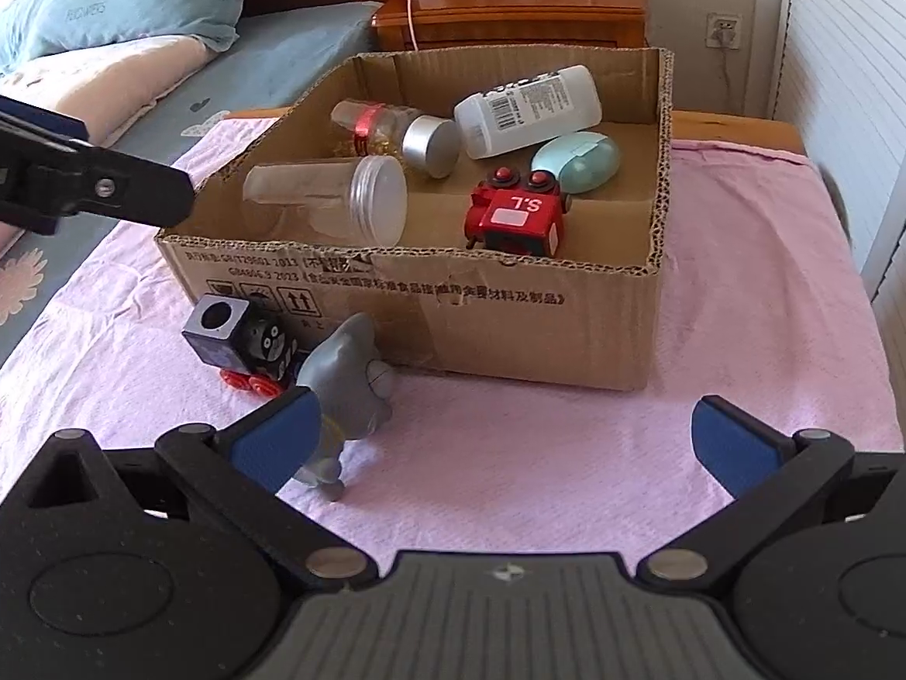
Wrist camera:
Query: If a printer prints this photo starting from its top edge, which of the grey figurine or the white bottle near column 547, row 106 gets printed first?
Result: The white bottle.
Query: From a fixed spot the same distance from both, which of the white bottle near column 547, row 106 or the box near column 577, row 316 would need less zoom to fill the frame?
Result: The box.
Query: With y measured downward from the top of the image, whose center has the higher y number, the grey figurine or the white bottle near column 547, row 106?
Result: The grey figurine.
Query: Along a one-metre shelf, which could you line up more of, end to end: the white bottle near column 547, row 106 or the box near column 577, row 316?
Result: The white bottle.
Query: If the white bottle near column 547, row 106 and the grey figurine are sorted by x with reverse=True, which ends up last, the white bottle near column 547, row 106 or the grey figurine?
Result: The grey figurine.
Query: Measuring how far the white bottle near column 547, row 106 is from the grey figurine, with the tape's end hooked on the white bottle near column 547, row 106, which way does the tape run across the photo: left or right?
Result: Left.
